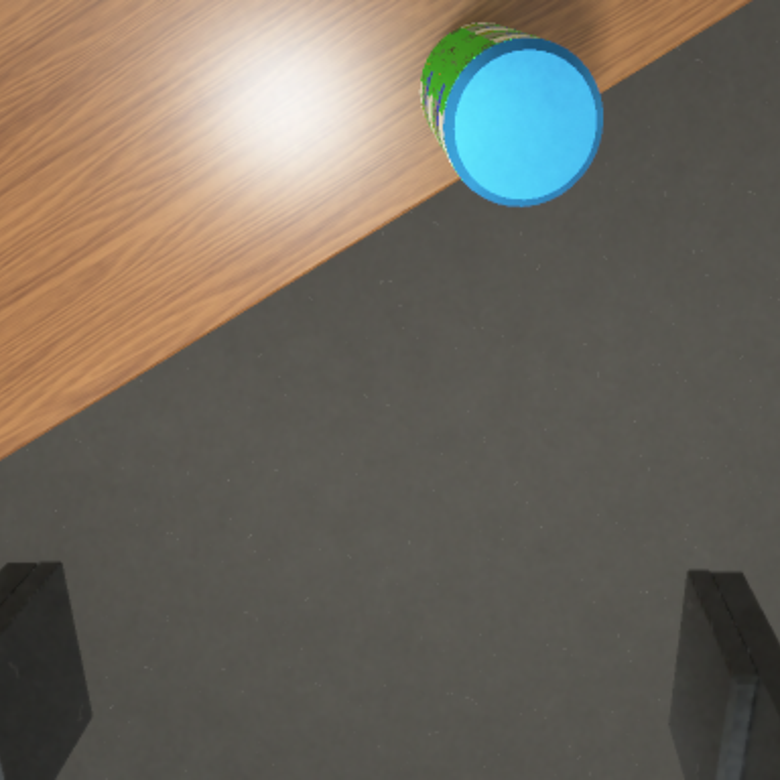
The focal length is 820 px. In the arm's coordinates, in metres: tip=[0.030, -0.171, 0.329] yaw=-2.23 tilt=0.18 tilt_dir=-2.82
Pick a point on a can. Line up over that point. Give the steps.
Can: at (510, 112)
Going straight down, the gripper lands at: (349, 108)
Error right in the image ≈ 0.063 m
Error up in the image ≈ 0.015 m
Image right, in the arm's axes = (cos(yaw), sin(yaw)) = (cos(-2.23), sin(-2.23)) = (-0.612, -0.790)
Image up, in the arm's axes = (-sin(yaw), cos(yaw)) = (0.790, -0.612)
Move = error right × image right + error up × image up = 0.063 × (-0.612, -0.790) + 0.015 × (0.790, -0.612) = (-0.027, -0.059) m
New position = tip + move = (0.030, -0.171) + (-0.027, -0.059) = (0.003, -0.230) m
Length of the move = √((-0.027)² + (-0.059)²) = 0.065 m
Lined up to begin with (within 0.02 m)? 0.065 ≥ 0.02, so no
